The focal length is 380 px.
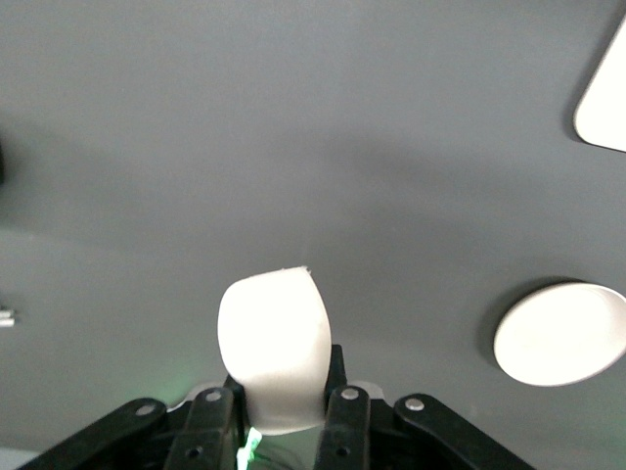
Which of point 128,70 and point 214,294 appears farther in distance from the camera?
point 214,294

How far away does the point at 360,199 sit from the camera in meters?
0.490

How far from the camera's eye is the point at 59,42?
16.31 inches

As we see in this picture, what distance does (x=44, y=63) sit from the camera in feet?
1.392

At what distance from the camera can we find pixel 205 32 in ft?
1.333

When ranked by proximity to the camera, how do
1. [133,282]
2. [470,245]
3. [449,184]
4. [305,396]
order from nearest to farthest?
[305,396] < [449,184] < [470,245] < [133,282]

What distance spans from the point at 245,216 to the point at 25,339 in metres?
0.445

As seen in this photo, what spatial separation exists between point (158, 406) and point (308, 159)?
0.386m

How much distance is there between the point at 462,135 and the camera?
1.473 feet

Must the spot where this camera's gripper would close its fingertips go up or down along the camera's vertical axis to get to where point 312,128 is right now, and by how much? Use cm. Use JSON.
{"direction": "up", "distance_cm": 19.3}

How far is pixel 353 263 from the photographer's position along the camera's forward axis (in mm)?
536

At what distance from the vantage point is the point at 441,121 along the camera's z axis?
443 mm

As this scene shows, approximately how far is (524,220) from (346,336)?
305 millimetres

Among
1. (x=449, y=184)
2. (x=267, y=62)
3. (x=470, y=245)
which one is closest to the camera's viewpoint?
(x=267, y=62)

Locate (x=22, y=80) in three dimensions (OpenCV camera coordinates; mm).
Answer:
(-338, -183, 434)

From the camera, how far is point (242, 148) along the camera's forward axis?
1.523 feet

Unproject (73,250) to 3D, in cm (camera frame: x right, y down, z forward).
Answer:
(-34.6, 1.6, 53.8)

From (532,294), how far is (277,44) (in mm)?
484

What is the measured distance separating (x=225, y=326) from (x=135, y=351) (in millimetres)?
576

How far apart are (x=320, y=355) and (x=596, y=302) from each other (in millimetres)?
577

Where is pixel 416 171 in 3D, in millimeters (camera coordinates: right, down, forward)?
(125, -84, 471)

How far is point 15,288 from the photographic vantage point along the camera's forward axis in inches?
22.52

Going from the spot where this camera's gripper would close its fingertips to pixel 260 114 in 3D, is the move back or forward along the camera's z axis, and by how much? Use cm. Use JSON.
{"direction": "forward", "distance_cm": 28.0}

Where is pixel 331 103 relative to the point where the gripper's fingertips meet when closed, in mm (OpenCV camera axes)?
(28, -219, 272)

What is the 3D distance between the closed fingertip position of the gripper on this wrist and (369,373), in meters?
0.507

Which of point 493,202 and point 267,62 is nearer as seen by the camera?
point 267,62
